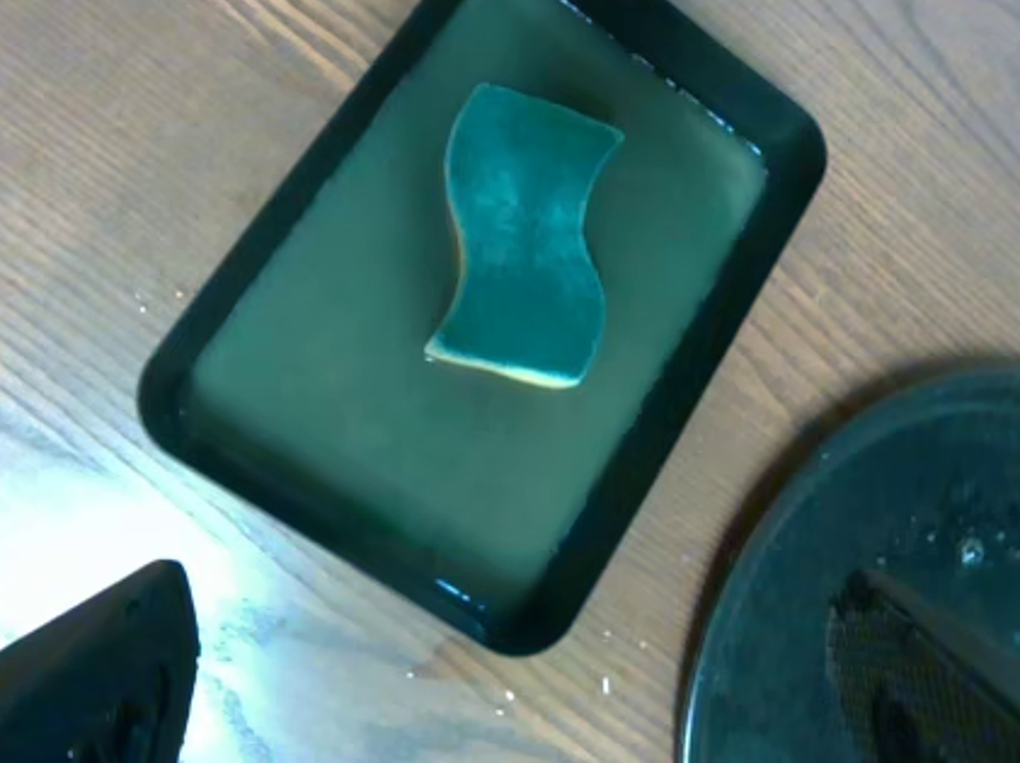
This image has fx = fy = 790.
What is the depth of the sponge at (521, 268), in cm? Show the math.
True size: about 11.5 cm
Opposite edges: (510, 375), (540, 101)
Size in pixels = sqrt((540 - 510)^2 + (375 - 101)^2) = 276 px
Distance = focal length * true size / size in pixels = 790 * 11.5 / 276 = 32.9 cm
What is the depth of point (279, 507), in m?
0.316
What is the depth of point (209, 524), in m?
0.312
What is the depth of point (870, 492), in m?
0.381
